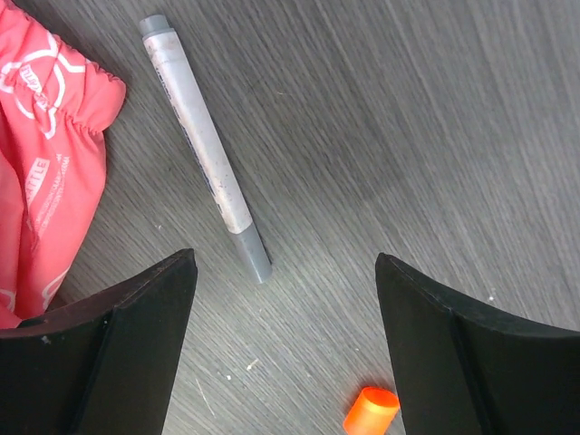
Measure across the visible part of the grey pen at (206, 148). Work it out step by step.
Physical span ≈ 1.2 cm
Edge pixels: (195, 153), (221, 143)
Span in the image = √((221 - 195)² + (153 - 143)²) = 28 px
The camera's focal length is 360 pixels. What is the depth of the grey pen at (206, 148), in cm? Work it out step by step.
Depth = focal length · physical span / span in the image = 360 · 1.2 / 28 = 15.4 cm
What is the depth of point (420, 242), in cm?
18.5
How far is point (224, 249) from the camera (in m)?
0.180
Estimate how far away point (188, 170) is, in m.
0.163
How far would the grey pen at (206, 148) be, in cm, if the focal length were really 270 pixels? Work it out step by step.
Depth = focal length · physical span / span in the image = 270 · 1.2 / 28 = 11.6 cm
